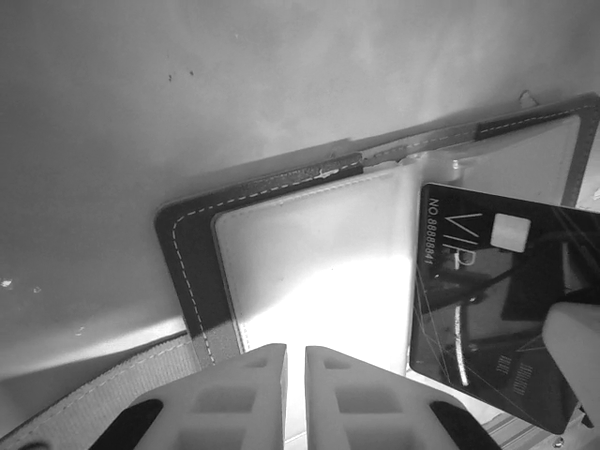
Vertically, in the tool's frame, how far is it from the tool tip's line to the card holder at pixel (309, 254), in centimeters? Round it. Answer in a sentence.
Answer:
The vertical component of the card holder at pixel (309, 254)'s offset from the gripper axis, in the wrist image, is 2cm up.
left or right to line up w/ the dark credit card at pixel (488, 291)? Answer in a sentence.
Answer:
To center on the dark credit card at pixel (488, 291), the arm must translate right.
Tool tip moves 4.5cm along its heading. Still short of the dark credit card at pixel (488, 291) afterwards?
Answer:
no
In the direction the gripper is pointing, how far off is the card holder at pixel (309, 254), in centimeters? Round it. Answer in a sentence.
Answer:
Along where the gripper points, the separation between its tips and the card holder at pixel (309, 254) is 2cm.
